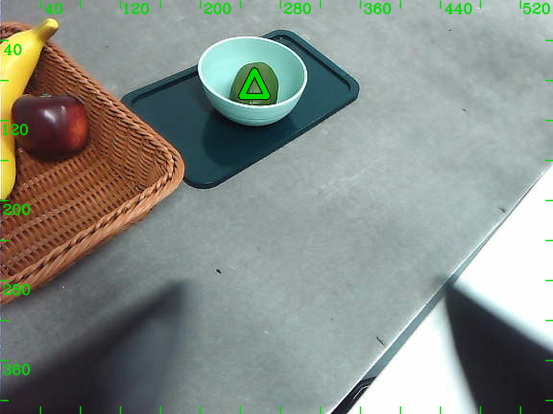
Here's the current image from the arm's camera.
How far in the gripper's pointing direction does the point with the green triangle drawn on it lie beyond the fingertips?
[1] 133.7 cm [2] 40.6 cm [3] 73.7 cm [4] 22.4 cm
[2] 40.6 cm
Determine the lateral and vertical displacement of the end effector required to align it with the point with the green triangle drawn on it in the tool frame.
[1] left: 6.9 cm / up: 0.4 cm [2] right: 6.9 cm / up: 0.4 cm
[1] left: 6.9 cm / up: 0.4 cm
